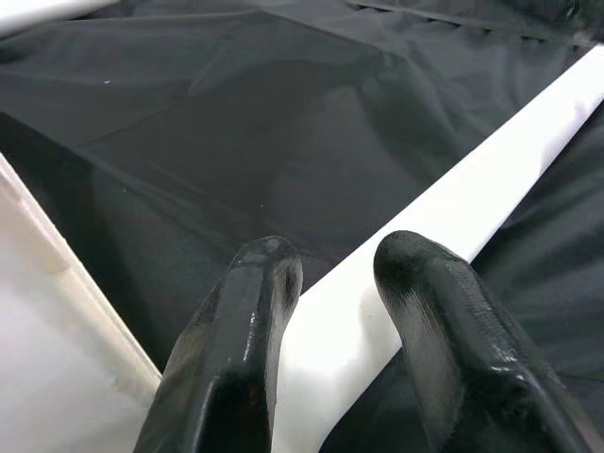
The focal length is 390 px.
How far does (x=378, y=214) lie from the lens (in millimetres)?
179

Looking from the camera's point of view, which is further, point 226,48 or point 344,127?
point 226,48

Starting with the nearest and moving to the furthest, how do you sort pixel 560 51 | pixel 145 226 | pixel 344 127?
1. pixel 145 226
2. pixel 344 127
3. pixel 560 51

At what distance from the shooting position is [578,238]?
168 millimetres

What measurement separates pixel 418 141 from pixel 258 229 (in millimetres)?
109

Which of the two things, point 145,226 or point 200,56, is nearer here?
point 145,226

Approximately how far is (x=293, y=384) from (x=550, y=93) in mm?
243

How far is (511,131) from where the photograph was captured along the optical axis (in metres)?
0.21

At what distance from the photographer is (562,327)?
0.14 m

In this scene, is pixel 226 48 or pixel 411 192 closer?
pixel 411 192

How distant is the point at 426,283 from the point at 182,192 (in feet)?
0.50

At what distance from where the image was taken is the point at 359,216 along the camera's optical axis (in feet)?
0.59

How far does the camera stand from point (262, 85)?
0.897 feet

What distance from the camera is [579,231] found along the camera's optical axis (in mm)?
171

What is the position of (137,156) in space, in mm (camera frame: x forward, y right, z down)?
(225, -100, -41)

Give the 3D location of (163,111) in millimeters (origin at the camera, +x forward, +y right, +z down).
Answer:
(262, -98, -78)

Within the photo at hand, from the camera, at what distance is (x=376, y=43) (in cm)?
31.2

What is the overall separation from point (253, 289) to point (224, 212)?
121mm

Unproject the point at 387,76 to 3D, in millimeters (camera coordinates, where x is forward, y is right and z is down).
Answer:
(272, 56, -105)

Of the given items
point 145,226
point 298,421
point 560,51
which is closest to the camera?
point 298,421

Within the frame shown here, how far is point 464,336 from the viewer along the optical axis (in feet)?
0.20

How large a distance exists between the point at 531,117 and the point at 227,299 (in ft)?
0.74

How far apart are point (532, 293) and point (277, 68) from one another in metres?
0.23
